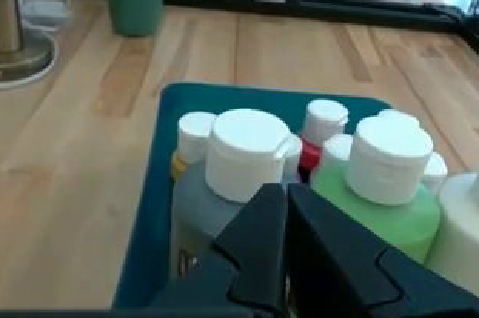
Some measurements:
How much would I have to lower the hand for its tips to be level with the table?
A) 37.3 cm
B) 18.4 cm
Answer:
B)
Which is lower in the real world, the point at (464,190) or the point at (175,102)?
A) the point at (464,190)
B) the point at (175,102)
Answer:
B)
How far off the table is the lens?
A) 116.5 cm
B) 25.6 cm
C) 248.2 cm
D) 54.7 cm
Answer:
B)
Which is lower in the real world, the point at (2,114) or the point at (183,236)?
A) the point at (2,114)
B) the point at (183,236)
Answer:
A)
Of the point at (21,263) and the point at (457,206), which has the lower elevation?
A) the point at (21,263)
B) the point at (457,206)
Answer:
A)
